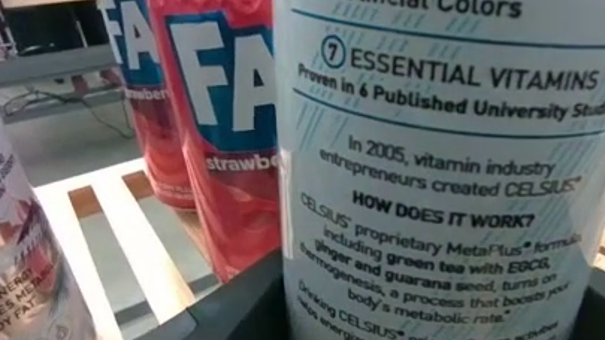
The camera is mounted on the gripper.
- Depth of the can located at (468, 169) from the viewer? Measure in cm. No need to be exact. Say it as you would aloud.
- Five centimetres.
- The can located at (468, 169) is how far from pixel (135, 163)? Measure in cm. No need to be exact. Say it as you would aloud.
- Twenty-seven centimetres.
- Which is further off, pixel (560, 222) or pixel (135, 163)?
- Pixel (135, 163).
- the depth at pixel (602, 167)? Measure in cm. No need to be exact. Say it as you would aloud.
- Six centimetres.
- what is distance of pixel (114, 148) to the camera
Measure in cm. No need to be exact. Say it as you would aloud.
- Two hundred seventy-six centimetres.
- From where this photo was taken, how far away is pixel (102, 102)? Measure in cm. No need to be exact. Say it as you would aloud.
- Two hundred sixty-nine centimetres.
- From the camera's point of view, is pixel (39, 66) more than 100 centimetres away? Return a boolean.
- True
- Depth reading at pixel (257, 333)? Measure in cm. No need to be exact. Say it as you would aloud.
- Eight centimetres.
